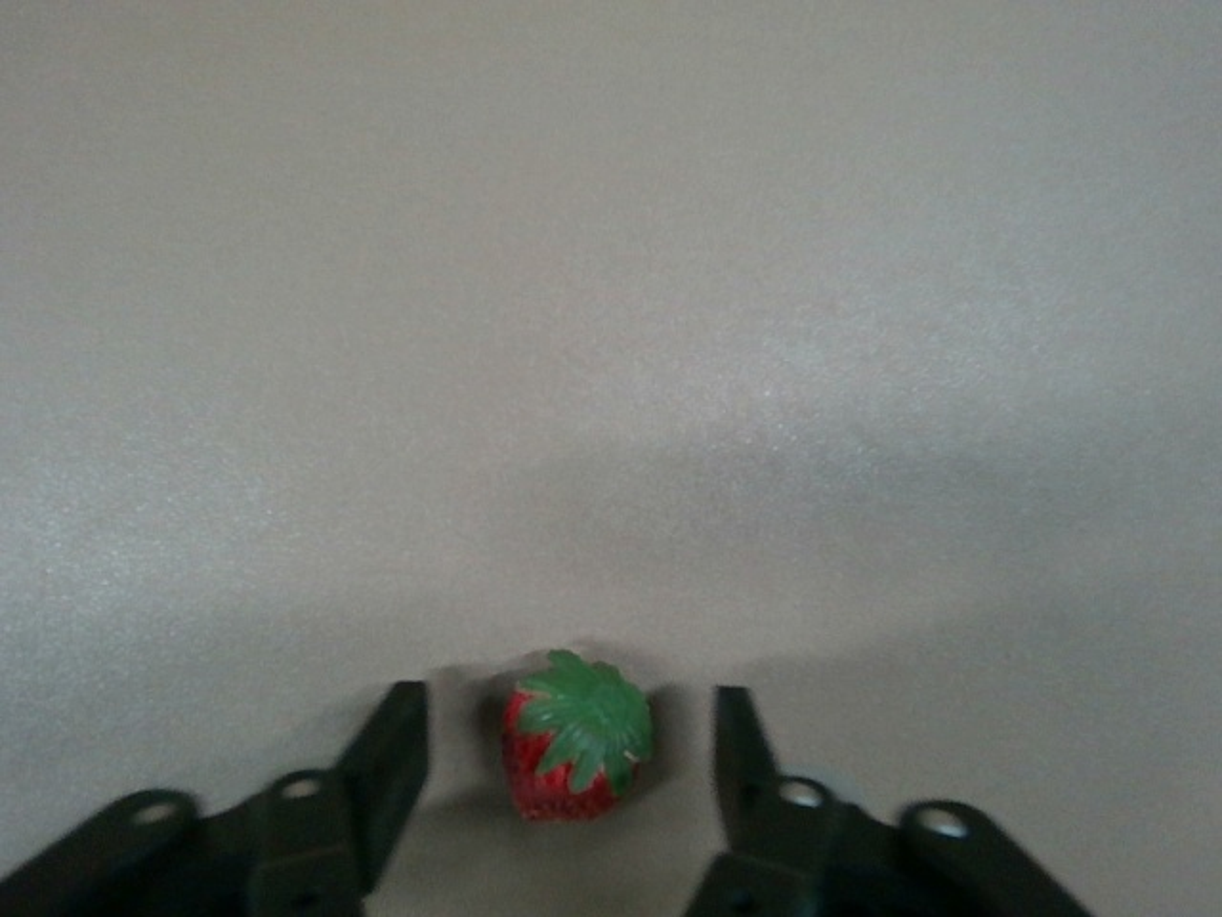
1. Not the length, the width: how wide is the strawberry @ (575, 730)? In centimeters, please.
Somewhere near 3.1 centimeters.
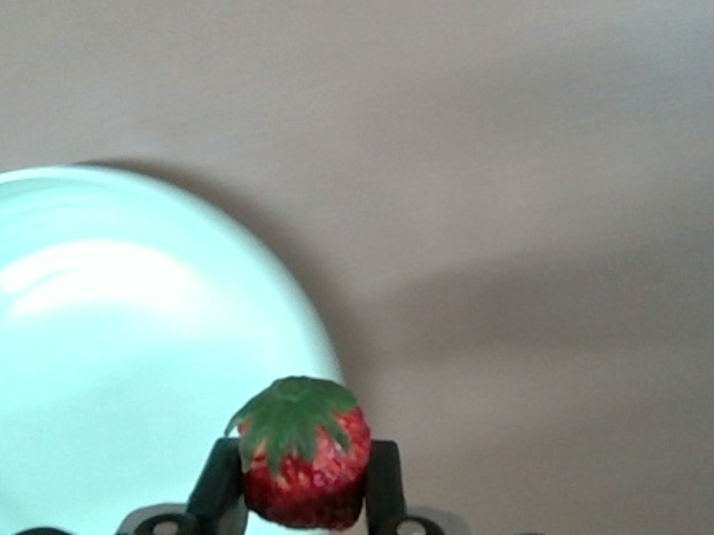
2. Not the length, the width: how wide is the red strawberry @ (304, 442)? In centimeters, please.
Somewhere near 2.7 centimeters.
